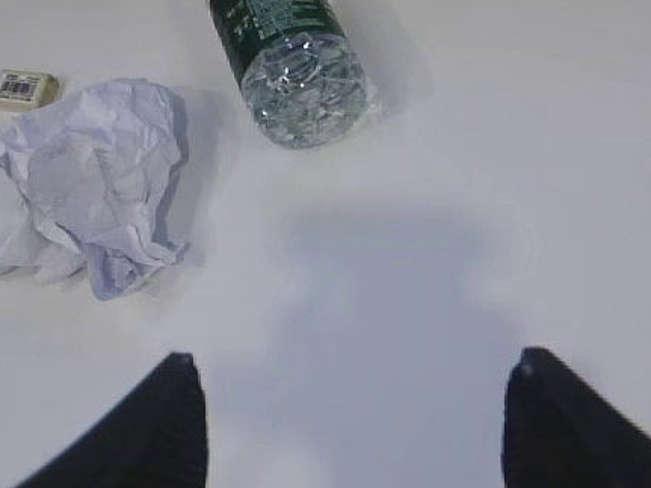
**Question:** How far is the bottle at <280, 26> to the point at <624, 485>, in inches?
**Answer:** Roughly 11.8in

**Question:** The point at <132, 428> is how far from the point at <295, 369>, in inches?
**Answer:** Roughly 10.2in

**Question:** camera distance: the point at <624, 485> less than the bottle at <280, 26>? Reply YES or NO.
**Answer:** YES

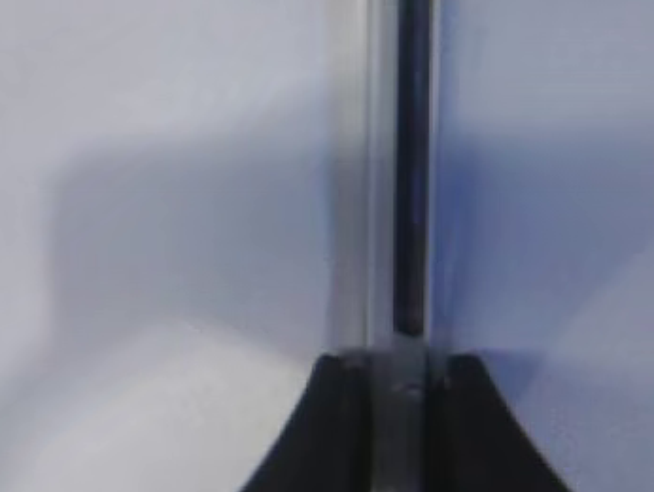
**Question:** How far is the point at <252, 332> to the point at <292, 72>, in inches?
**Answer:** Roughly 1.3in

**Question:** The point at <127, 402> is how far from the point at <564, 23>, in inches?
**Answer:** Roughly 2.9in

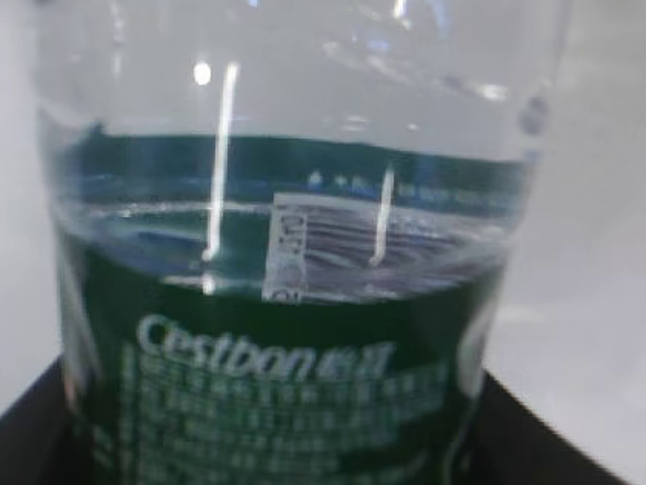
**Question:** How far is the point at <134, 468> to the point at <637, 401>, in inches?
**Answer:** Roughly 5.9in

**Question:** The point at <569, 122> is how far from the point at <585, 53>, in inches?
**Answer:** Roughly 0.6in

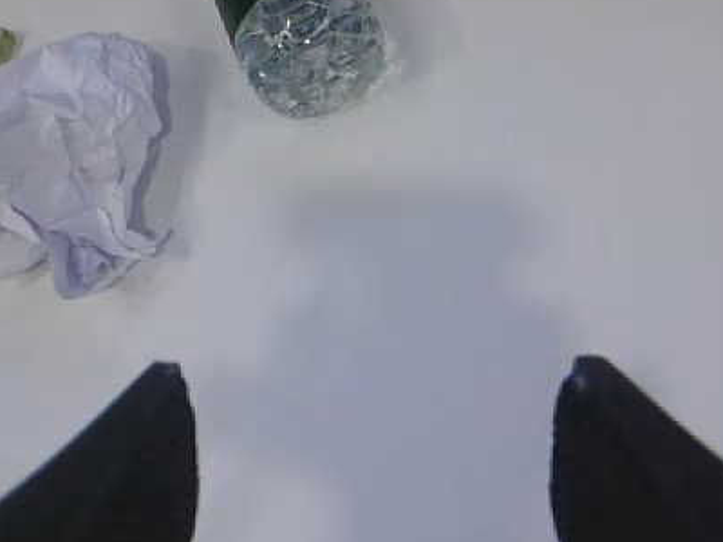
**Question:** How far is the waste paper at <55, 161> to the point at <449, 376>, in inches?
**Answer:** Roughly 6.8in

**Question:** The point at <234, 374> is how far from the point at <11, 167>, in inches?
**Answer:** Roughly 4.6in

